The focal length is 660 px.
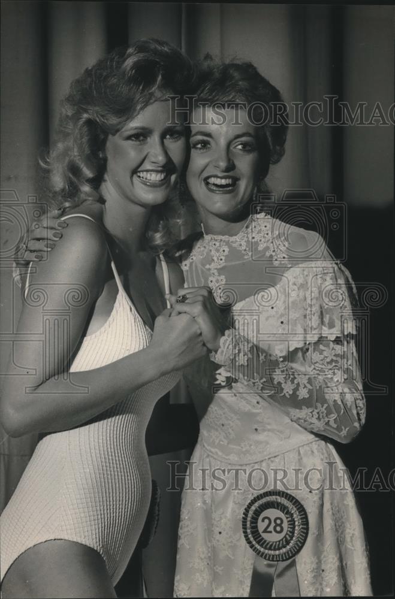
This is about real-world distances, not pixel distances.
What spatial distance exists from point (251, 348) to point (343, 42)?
2.59 feet

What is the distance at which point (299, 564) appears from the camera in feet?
5.17

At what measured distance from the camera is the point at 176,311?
1487mm

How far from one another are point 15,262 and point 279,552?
93 centimetres

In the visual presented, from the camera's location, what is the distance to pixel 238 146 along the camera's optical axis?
5.10 feet

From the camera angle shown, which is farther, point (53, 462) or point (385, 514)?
point (385, 514)

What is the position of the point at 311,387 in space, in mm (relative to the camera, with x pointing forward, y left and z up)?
(1562, -270, -208)

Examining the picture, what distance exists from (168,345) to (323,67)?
0.78 metres

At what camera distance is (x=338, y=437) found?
159 cm

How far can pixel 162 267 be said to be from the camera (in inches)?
62.0

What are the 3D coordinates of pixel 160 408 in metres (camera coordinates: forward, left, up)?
(1.56, 0.09, -0.26)

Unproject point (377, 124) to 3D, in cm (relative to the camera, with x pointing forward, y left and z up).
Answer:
(165, -45, 44)

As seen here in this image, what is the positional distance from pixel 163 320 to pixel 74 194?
1.17 ft

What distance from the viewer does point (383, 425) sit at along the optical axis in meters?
1.66

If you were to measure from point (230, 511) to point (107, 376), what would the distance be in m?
0.47

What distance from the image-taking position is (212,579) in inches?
62.1

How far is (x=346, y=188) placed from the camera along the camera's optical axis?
5.37 ft

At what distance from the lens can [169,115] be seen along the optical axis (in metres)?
1.50

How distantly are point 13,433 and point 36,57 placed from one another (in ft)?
2.85
